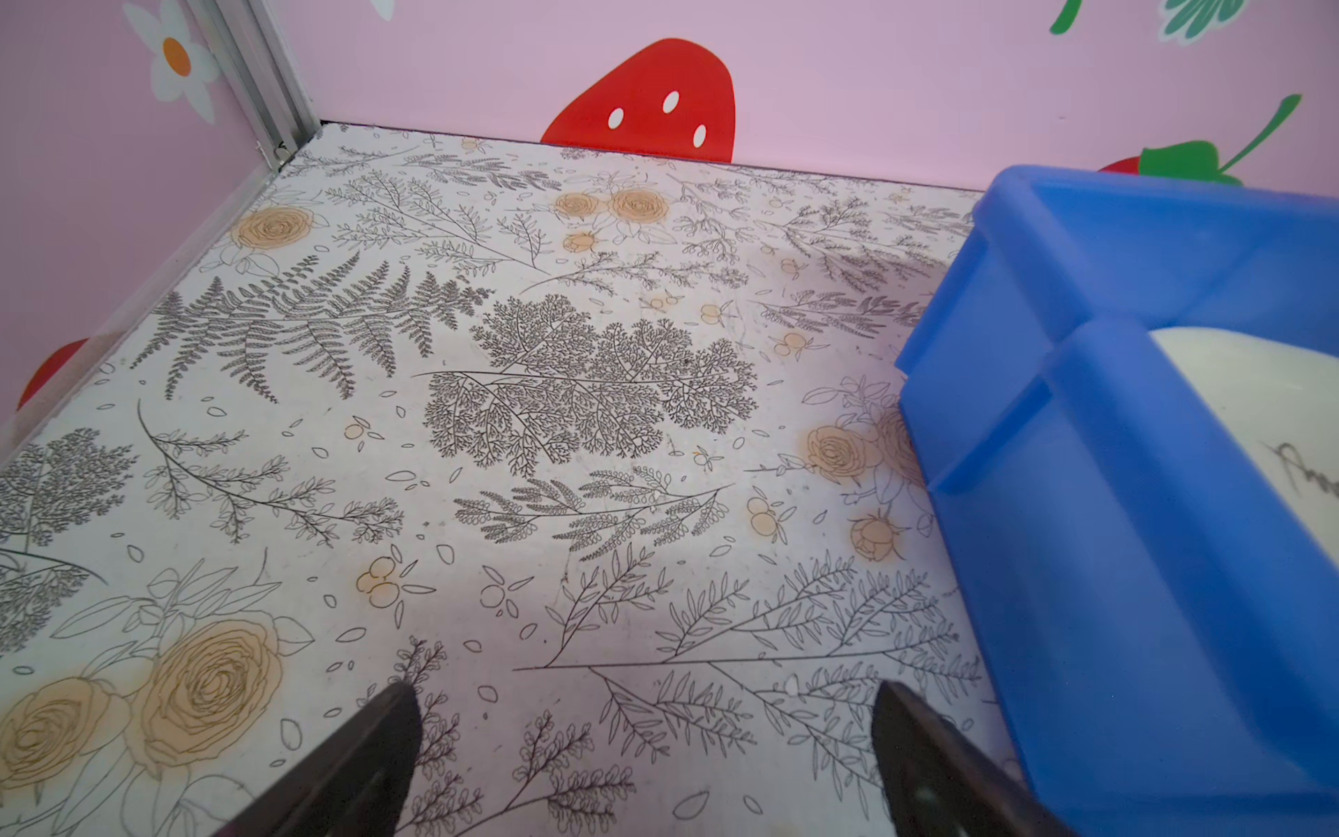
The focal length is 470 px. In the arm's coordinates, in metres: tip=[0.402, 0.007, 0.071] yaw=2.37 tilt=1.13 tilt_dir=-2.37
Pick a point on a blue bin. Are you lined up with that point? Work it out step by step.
Blue bin: at (1099, 588)
Spot straight below the gripper: (637, 752)
Offset right in the picture ≈ 0.115 m
Offset up in the picture ≈ 0.025 m
Picture right, in the arm's axes = (cos(yaw), sin(yaw)) = (cos(2.37), sin(2.37)) = (-0.717, 0.697)
Picture up, in the arm's axes = (-sin(yaw), cos(yaw)) = (-0.697, -0.717)
Move = offset right × picture right + offset up × picture up = 0.115 × (-0.717, 0.697) + 0.025 × (-0.697, -0.717) = (-0.100, 0.062) m
New position = tip + move = (0.402, 0.007) + (-0.100, 0.062) = (0.302, 0.069) m
Length of the move = √((-0.100)² + 0.062²) = 0.118 m
Lined up (within 0.02 m)? 0.118 ≥ 0.02, so no
